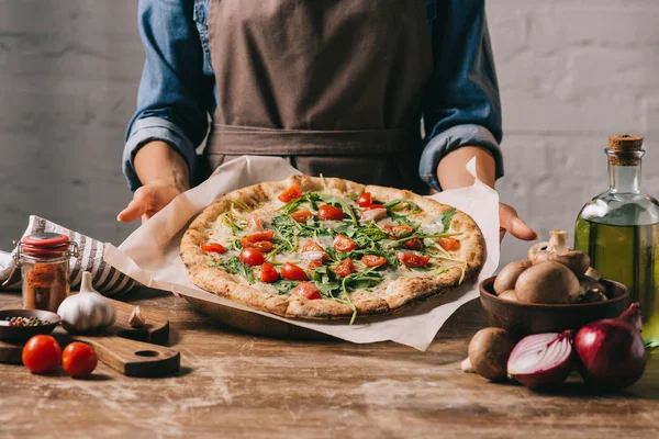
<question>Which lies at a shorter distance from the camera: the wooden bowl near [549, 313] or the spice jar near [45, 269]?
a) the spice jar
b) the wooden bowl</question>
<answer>b)</answer>
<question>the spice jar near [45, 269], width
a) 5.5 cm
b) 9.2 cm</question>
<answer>a)</answer>
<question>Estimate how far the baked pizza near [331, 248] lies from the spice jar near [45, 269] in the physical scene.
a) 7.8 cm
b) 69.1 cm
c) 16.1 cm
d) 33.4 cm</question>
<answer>d)</answer>
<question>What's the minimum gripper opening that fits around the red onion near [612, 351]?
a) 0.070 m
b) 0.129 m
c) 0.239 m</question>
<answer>a)</answer>
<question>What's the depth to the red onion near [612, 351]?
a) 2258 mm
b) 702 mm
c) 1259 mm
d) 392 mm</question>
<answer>c)</answer>
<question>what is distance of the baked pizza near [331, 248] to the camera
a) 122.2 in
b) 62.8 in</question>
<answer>b)</answer>
